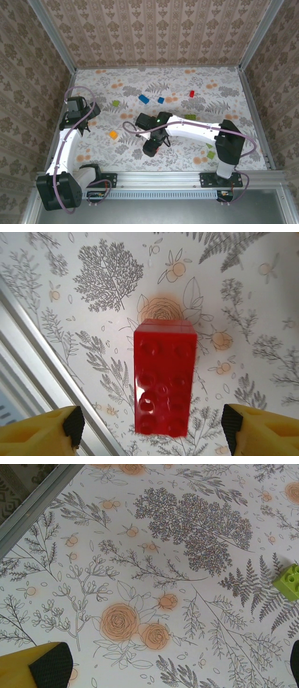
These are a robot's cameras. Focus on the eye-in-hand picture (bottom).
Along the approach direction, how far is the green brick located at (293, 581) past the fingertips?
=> ~15.6cm
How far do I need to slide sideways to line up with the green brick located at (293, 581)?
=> right by 13.1cm
